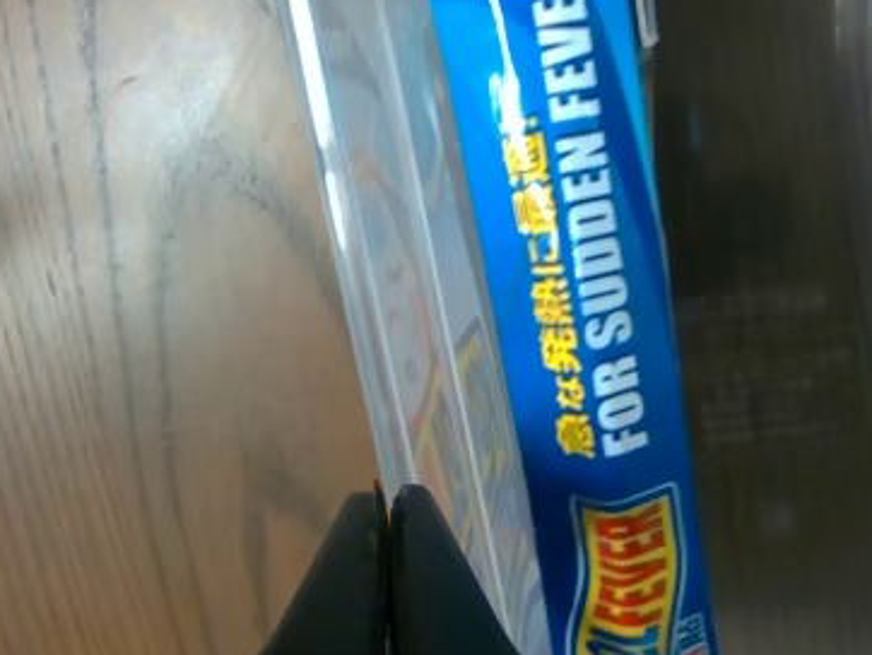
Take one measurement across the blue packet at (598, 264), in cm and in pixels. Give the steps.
Real size ≈ 2.1 cm
Edges: (486, 283), (664, 254)
Size in the image = sqrt((664 - 486)^2 + (283 - 254)^2) = 180 px
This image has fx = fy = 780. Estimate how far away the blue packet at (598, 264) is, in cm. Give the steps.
Distance from the camera = focal length * real size / size in the image = 780 * 2.1 / 180 = 9.1 cm
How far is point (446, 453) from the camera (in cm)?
21.3
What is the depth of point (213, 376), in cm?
23.3
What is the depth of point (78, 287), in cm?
23.9
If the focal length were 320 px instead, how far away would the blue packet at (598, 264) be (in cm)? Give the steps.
Distance from the camera = focal length * real size / size in the image = 320 * 2.1 / 180 = 3.7 cm
